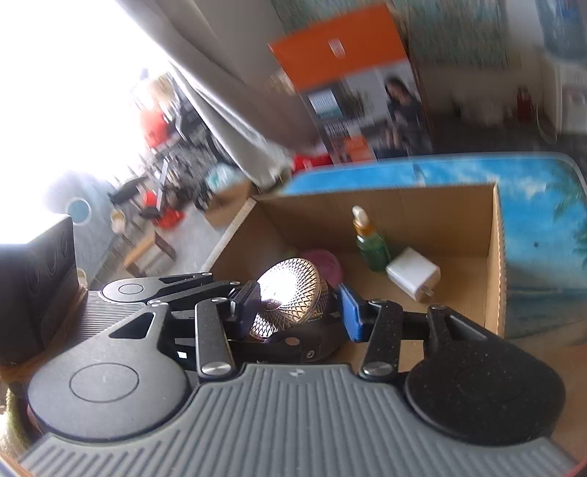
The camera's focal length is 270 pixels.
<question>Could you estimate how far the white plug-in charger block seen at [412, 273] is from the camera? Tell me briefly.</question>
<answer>0.297 metres from the camera.</answer>
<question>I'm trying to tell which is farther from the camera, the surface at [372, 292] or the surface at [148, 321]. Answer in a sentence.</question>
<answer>The surface at [372, 292] lies farther out.</answer>
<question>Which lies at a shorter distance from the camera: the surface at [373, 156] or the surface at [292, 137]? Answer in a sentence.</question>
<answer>The surface at [373, 156] is closer to the camera.</answer>
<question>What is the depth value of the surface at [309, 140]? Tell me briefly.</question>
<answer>Maybe 1.531 metres.</answer>
